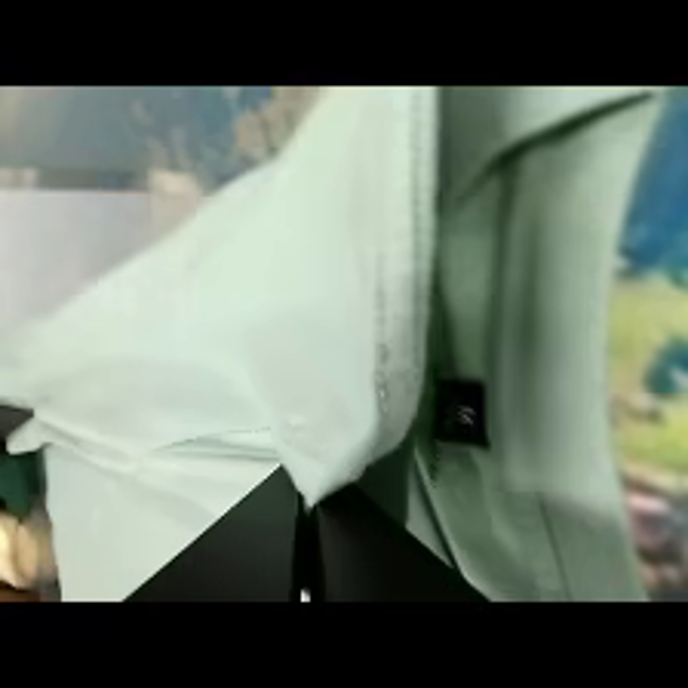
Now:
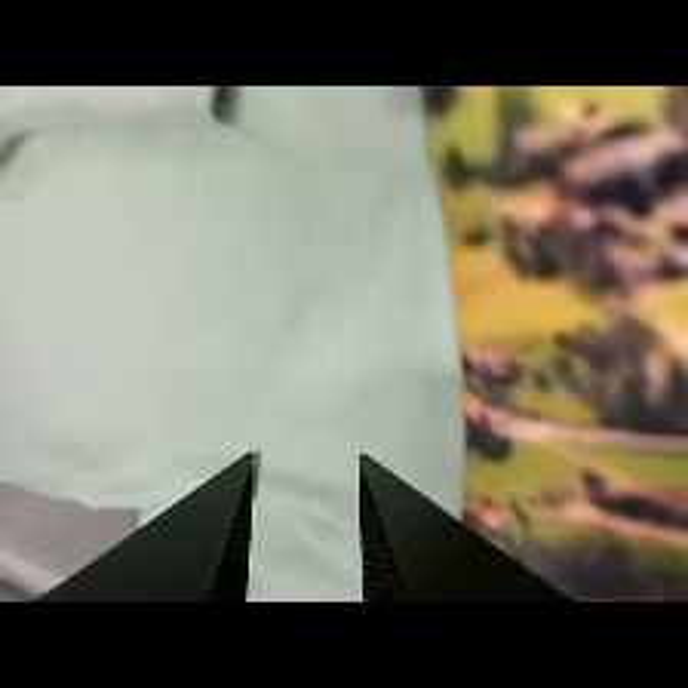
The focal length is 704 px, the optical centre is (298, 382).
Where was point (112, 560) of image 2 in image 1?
on the gripper
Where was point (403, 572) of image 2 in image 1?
on the gripper
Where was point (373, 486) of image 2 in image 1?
on the gripper
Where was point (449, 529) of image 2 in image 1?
on the gripper
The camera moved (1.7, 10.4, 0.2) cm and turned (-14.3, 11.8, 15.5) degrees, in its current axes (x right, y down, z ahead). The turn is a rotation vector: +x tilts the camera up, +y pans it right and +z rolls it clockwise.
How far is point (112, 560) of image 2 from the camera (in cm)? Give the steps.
Same point in image 1: it moves with the camera, so can't triangulate
Depth ≈ 11.1 cm
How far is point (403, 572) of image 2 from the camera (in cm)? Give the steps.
Same point in image 1: it moves with the camera, so can't triangulate
Depth ≈ 11.9 cm
